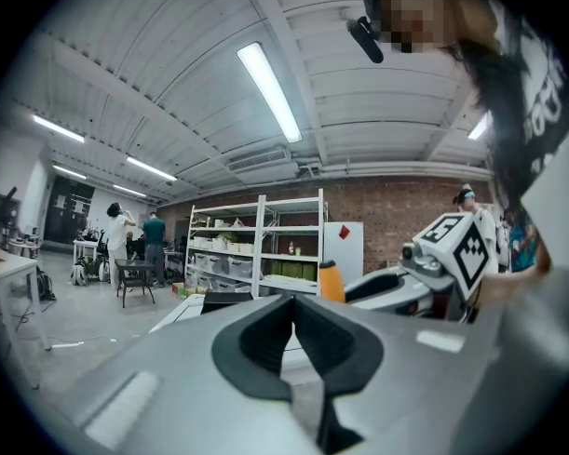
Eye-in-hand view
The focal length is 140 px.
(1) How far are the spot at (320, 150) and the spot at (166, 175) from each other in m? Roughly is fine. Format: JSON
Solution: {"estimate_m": 3.3}
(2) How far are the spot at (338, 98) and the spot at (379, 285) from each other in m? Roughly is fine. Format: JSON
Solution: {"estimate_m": 2.1}
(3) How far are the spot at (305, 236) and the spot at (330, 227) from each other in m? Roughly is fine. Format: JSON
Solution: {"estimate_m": 0.8}
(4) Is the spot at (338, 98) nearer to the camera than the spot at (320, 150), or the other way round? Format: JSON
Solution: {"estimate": "spot at (338, 98)"}
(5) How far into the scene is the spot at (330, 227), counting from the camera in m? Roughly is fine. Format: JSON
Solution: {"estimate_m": 1.9}
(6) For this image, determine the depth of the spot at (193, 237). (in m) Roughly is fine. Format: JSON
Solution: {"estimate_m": 3.2}
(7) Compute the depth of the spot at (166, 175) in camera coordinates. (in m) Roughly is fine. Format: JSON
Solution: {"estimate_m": 2.5}
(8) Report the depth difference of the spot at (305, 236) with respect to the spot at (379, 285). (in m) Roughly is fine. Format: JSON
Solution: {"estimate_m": 2.4}
